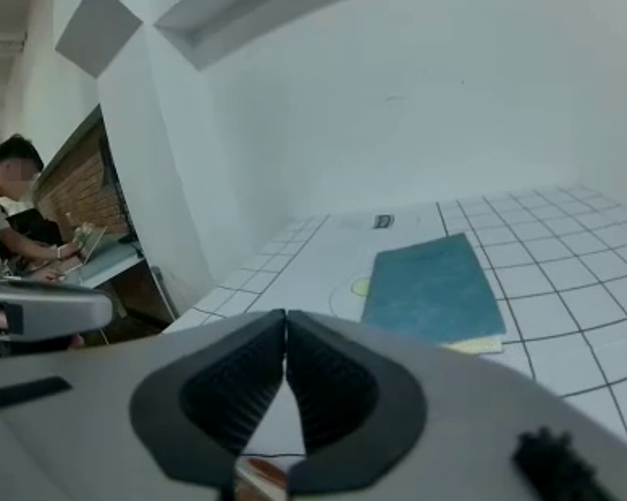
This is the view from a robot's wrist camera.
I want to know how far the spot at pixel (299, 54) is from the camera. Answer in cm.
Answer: 51.5 cm
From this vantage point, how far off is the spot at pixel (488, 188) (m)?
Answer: 0.541 m
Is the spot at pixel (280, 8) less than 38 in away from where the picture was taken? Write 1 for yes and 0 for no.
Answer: 1
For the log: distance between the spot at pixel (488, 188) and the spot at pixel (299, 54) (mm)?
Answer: 612 mm
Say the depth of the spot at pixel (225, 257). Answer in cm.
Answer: 78.9 cm
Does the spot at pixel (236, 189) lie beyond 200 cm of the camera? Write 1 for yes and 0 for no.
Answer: 0
